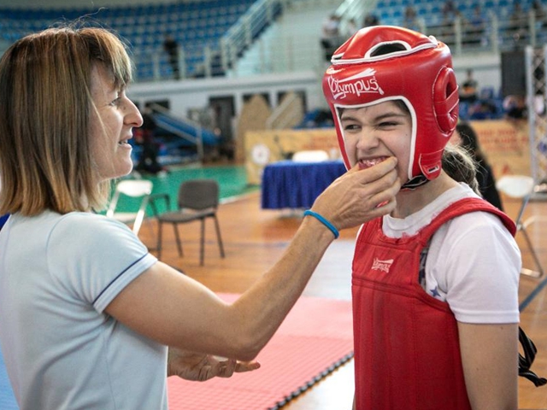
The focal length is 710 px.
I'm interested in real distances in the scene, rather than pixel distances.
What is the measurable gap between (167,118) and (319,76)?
5.04 meters

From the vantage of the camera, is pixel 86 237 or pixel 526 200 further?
pixel 526 200

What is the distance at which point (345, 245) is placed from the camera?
723 centimetres

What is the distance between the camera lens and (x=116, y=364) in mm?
1232

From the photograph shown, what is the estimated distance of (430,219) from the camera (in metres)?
1.47

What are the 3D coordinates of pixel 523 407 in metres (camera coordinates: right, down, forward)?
(1.10, 0.89, 3.14)

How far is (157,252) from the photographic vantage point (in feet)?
24.1

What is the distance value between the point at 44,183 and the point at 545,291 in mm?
4492

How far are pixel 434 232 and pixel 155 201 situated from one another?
10.1 m

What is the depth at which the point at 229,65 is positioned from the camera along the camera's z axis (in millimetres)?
19813

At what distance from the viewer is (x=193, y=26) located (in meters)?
21.8

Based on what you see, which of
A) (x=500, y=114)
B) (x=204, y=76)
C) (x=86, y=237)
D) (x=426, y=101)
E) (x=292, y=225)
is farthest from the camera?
(x=204, y=76)

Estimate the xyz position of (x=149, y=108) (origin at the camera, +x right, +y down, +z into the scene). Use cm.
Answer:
(-344, -268, 1975)

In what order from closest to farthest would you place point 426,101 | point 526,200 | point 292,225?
1. point 426,101
2. point 526,200
3. point 292,225

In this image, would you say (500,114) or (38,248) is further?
(500,114)

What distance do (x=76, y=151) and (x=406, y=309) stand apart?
708mm

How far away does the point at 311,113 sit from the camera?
16857 millimetres

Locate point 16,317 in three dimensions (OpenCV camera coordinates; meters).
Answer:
(-0.45, 0.20, 1.24)

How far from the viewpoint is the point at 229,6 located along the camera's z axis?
2177 cm

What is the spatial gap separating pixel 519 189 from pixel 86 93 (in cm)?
517

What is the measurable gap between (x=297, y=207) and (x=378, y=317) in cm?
737

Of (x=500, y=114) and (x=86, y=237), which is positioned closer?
(x=86, y=237)

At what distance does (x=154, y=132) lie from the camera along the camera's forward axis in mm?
19988
